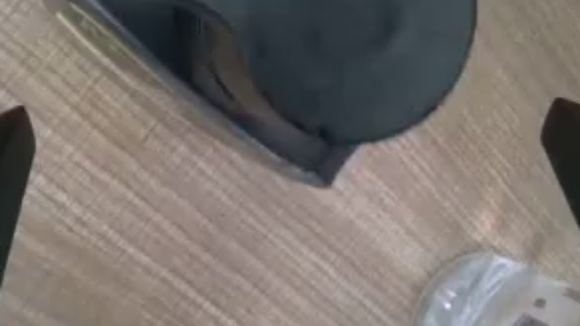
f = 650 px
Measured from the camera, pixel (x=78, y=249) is 204mm away.
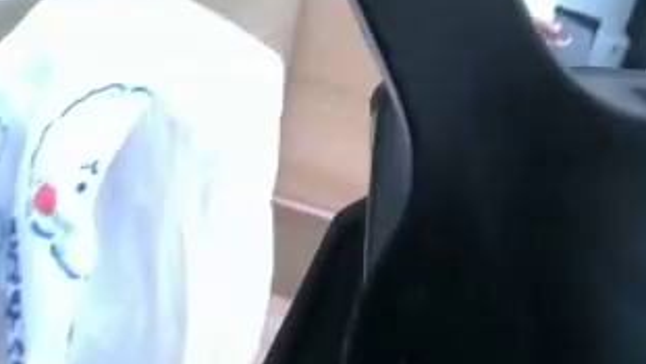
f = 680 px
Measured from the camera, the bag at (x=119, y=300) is 516mm away.
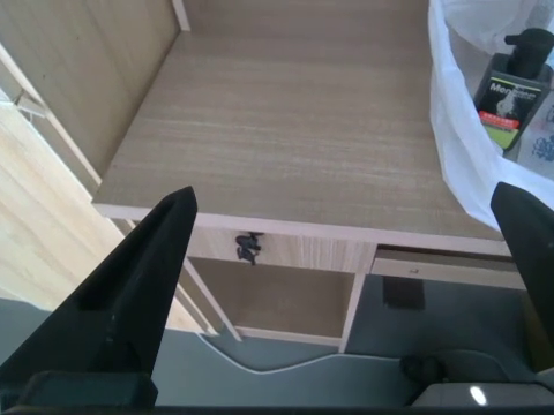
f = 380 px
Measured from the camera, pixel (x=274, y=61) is 567mm away.
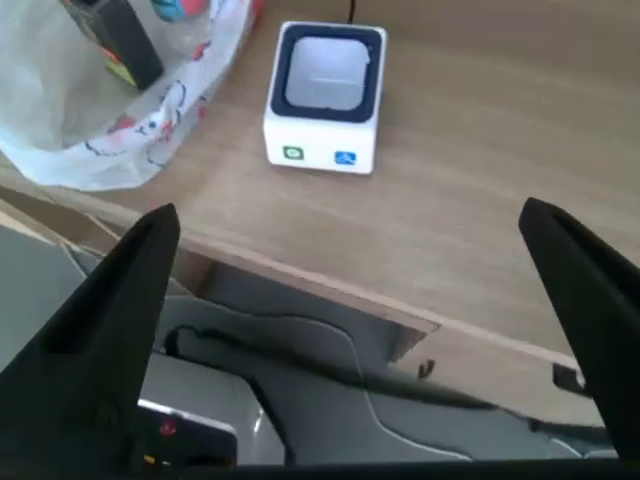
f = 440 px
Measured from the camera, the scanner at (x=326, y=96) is 363mm away.
